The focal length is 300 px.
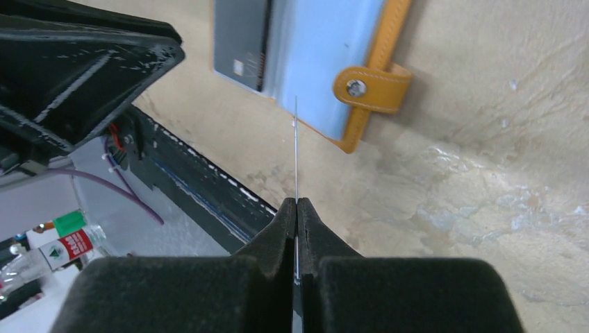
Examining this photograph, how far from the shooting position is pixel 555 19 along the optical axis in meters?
0.125

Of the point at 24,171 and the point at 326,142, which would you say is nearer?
the point at 24,171

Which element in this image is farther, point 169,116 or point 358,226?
point 169,116

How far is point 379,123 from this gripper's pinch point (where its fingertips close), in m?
0.083

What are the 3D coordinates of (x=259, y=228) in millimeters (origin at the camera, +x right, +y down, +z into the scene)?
(-44, 61, 323)

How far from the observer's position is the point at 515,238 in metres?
0.170

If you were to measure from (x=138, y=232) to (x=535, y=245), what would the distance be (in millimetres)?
630

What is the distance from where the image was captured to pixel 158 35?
0.169 meters

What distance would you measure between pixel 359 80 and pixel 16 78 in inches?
6.43

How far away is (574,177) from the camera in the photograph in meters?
0.142

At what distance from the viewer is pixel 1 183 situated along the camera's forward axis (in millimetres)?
657

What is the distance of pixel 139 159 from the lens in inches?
17.38

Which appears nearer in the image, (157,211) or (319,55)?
(319,55)

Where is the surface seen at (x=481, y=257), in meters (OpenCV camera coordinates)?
(0.113, 0.054, 0.186)

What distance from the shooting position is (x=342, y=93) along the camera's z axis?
16.1 cm

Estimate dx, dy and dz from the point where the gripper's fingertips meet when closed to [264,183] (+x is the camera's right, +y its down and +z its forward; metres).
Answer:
(-0.033, -0.004, 0.145)

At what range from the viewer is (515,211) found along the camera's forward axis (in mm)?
164

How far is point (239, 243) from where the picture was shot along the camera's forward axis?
35.2cm

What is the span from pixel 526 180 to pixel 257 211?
0.231 metres

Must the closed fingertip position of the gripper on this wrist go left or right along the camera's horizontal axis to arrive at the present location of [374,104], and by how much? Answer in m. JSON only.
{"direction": "right", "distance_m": 0.041}

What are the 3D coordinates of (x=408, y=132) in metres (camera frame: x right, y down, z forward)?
(0.067, -0.024, 0.185)

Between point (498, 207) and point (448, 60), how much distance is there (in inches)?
3.42

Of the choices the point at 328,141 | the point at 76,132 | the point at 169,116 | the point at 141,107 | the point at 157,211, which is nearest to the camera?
the point at 76,132

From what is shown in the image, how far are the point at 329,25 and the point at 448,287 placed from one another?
0.171m

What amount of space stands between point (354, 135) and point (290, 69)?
0.208 ft

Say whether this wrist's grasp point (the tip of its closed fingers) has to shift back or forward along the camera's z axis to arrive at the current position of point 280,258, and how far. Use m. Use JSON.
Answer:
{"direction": "back", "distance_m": 0.075}

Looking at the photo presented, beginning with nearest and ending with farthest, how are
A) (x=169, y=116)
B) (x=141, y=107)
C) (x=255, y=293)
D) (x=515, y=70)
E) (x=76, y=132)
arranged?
(x=255, y=293)
(x=515, y=70)
(x=76, y=132)
(x=169, y=116)
(x=141, y=107)
